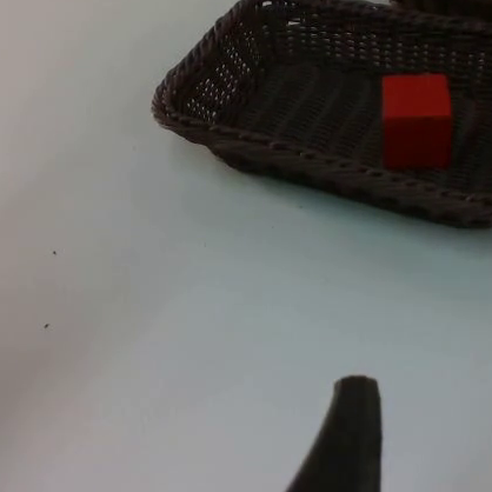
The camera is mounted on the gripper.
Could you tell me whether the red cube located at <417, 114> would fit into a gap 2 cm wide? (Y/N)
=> N.
